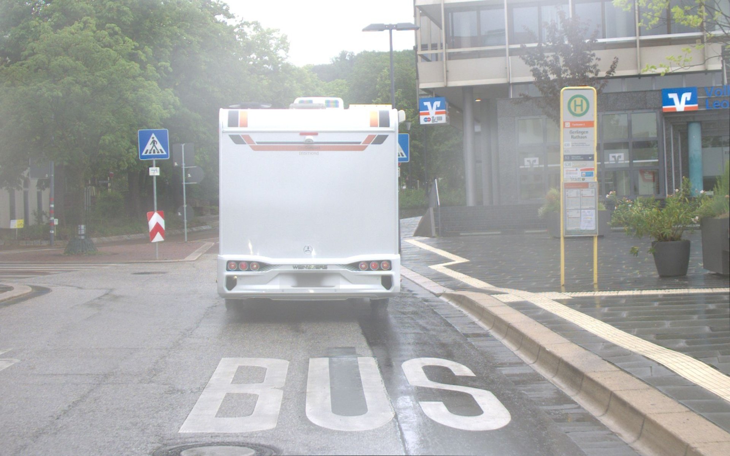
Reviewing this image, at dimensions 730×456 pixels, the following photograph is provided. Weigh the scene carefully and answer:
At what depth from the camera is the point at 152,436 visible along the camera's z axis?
8494 millimetres

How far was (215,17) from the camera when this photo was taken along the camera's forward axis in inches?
2155

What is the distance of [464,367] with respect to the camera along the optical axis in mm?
12091

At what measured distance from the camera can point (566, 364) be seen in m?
11.3

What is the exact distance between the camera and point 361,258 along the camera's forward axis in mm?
15683

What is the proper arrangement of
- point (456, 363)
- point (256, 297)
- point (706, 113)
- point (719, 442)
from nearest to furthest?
point (719, 442) < point (456, 363) < point (256, 297) < point (706, 113)

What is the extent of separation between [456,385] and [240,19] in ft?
189

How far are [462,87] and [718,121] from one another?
11585mm

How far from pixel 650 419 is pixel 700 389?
112cm

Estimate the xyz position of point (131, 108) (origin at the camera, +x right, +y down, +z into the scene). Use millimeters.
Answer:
(-6156, -3048, 34737)

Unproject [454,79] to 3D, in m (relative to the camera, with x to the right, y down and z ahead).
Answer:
(3.67, -5.65, 51.61)

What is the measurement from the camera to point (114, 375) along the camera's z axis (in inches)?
451

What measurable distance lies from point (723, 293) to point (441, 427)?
8.77 m

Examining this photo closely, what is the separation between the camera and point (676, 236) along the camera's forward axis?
2065 centimetres

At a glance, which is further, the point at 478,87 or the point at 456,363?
the point at 478,87

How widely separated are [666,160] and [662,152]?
32cm

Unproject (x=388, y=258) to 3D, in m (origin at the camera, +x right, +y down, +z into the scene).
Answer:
(0.31, 0.42, 15.65)

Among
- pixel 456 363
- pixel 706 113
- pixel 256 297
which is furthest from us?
pixel 706 113

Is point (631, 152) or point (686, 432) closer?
point (686, 432)

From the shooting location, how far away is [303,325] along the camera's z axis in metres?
15.6

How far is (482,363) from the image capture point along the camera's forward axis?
12435 millimetres

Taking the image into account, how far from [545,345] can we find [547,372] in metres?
0.73

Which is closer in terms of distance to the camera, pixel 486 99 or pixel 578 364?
pixel 578 364
